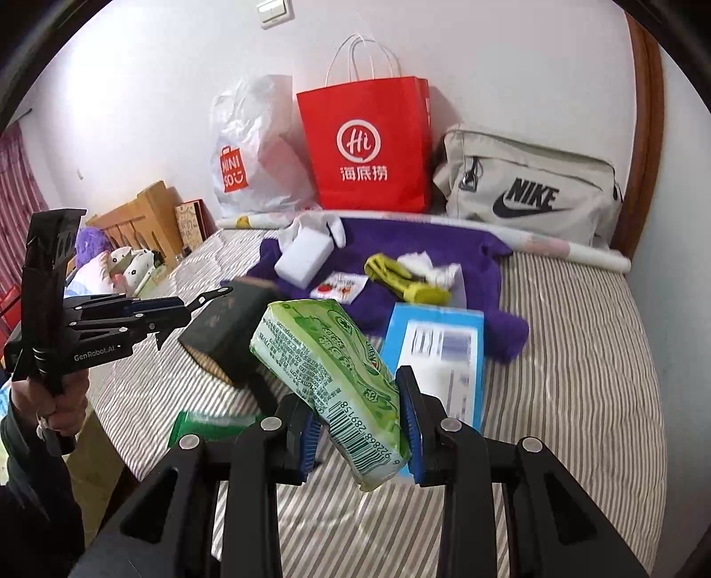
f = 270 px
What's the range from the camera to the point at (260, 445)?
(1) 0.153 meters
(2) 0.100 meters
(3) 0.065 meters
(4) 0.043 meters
(3)

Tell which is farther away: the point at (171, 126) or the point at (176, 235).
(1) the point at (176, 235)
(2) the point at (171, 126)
(1)

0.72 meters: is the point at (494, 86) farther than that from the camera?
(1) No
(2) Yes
(1)

